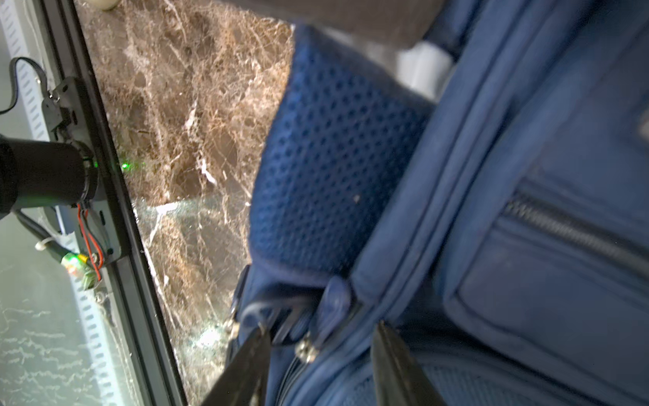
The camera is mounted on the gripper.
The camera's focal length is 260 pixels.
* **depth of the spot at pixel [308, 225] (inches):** 3
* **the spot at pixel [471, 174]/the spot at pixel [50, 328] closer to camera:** spot at pixel [471, 174]
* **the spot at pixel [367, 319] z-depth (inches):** 4
